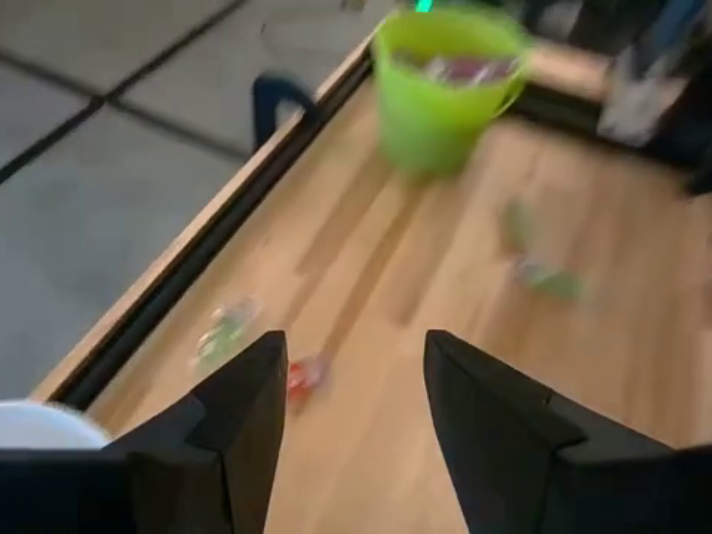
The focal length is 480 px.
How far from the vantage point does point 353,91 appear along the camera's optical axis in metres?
0.600

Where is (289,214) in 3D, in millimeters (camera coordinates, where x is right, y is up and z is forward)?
(-66, 52, 470)

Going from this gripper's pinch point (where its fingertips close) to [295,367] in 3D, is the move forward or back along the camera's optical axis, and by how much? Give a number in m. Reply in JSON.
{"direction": "forward", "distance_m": 0.261}

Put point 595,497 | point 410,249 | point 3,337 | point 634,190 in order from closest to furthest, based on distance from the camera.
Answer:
point 595,497
point 410,249
point 634,190
point 3,337

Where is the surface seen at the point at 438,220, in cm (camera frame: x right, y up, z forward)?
(8.0, 4.6, 48.6)

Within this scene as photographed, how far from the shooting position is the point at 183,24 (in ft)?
7.727

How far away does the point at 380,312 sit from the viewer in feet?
1.361

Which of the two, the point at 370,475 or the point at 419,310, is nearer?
the point at 370,475

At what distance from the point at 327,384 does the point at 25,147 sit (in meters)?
1.899

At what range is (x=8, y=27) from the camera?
7.241 ft

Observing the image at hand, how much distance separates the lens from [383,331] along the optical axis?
40.3 cm

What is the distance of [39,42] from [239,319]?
2.523 m

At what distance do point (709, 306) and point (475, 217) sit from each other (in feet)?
0.718

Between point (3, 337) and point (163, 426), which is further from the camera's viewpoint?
point (3, 337)

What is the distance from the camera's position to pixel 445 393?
94 mm

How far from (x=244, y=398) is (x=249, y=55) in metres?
2.437

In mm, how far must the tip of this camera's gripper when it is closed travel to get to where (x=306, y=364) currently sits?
276

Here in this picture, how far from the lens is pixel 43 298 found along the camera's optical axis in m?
1.325

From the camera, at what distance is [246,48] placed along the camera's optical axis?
2267 mm

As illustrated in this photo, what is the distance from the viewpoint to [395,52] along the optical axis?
1.695 feet

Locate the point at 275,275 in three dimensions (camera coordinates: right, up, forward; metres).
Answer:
(-0.073, -0.007, 0.426)

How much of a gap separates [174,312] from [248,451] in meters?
0.353

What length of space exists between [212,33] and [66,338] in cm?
173.2

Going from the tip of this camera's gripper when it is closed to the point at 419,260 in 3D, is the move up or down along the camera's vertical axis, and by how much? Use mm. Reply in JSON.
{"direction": "up", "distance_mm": 26}

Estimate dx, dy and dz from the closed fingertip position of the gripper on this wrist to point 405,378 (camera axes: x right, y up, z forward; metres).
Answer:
(0.037, -0.068, 0.271)

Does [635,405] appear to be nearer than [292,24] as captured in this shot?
Yes

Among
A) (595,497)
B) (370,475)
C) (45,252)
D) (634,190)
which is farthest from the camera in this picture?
(45,252)
